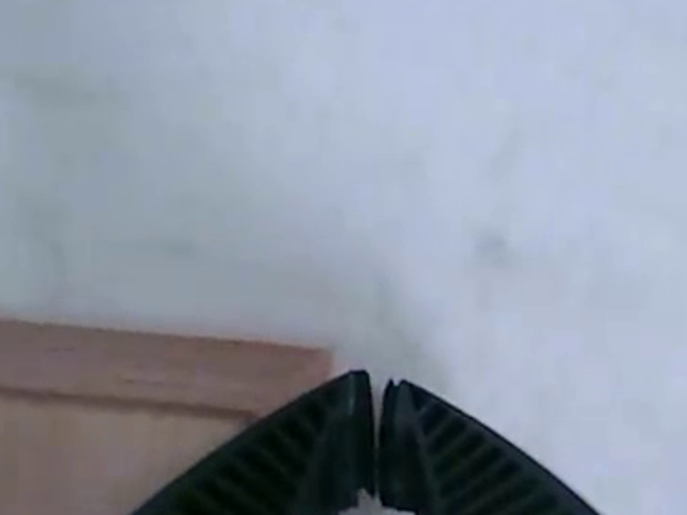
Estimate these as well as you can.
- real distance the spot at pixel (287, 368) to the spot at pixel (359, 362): 0.010m.
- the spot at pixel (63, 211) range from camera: 0.126m.
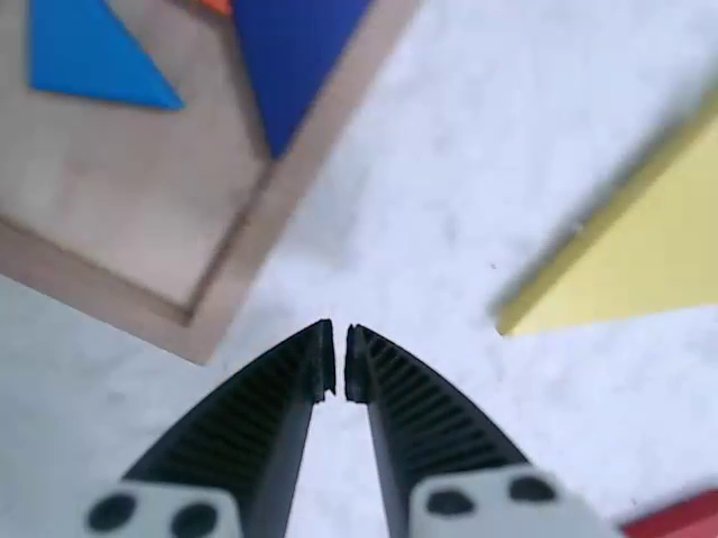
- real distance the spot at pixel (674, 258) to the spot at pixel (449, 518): 0.098m.
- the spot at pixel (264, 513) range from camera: 0.080m.
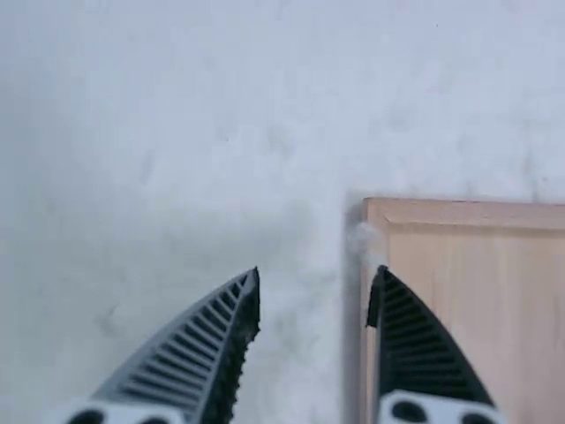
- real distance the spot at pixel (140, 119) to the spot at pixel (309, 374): 0.120m.
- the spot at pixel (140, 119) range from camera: 0.160m.
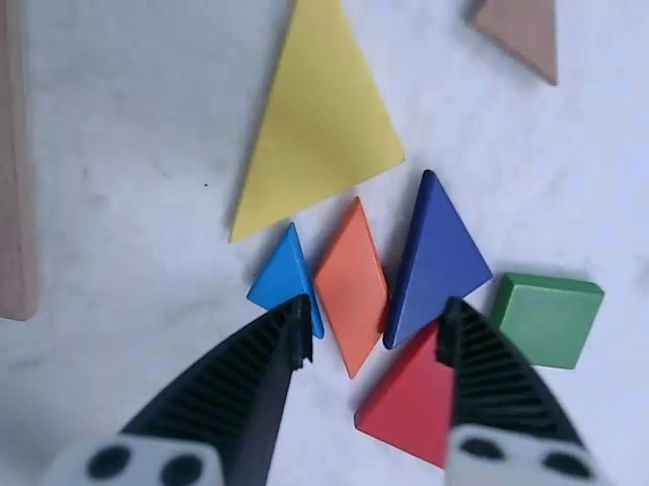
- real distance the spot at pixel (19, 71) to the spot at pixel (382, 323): 0.144m.
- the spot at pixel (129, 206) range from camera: 0.162m.
